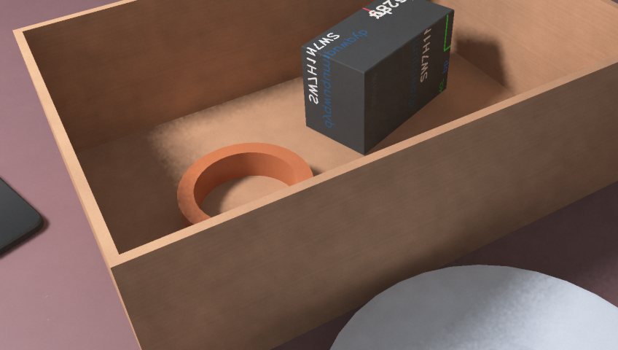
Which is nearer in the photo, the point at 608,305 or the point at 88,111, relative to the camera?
the point at 608,305

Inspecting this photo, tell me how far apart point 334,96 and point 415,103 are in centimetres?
8.3

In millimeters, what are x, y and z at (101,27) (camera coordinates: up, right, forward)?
(113, -158, 503)

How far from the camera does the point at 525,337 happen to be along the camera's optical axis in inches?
15.60

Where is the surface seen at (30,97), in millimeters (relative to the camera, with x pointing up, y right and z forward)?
(74, -266, 627)

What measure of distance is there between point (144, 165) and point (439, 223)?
252 mm

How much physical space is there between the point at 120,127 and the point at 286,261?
10.37 inches

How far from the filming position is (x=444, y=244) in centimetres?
43.4

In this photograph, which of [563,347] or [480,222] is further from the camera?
[480,222]

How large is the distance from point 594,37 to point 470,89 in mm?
131

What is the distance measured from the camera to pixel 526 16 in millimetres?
539

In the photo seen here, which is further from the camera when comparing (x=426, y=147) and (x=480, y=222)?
(x=480, y=222)

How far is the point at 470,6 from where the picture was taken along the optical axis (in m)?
0.598

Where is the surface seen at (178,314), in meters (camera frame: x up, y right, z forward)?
(-0.073, -0.069, 0.345)

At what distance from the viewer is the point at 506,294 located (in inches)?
16.12

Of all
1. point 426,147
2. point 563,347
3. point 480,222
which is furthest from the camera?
point 480,222

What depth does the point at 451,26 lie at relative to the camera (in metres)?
0.554

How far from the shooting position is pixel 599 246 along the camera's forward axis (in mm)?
455

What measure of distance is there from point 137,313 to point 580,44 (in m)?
0.377

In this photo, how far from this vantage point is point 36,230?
1.602 feet

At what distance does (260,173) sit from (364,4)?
0.666 feet

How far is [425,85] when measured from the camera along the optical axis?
1.849 ft

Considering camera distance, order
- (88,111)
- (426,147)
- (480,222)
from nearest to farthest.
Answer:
(426,147) → (480,222) → (88,111)
